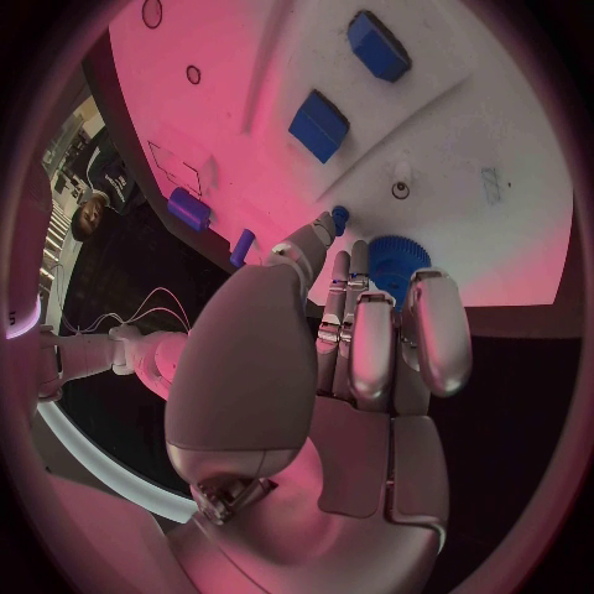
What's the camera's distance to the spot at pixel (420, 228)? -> 3.9 inches
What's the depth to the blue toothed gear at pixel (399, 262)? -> 4.7 inches
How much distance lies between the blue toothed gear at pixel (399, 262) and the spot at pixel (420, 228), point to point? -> 1.1 inches
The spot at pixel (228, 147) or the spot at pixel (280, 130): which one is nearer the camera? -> the spot at pixel (280, 130)
